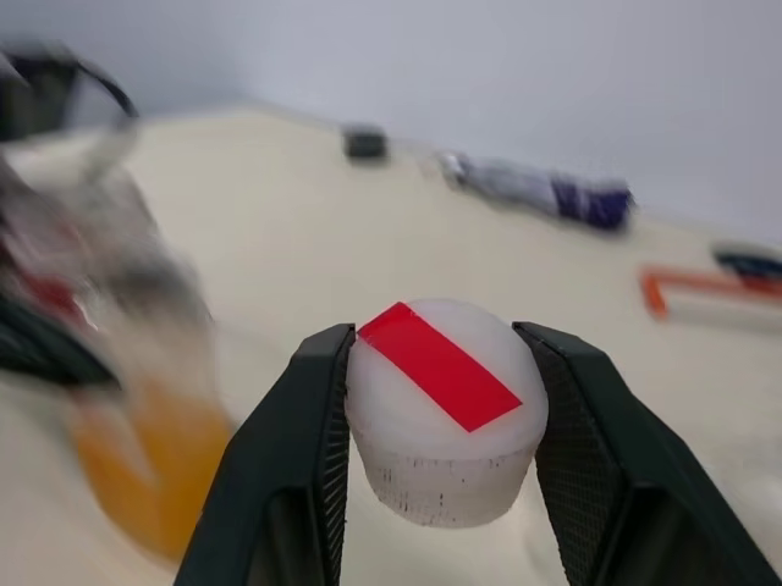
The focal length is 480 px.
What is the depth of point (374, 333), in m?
0.090
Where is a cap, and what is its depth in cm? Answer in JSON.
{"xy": [444, 408], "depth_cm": 7.6}
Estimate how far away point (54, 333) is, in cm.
15.0
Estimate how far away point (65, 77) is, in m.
0.206
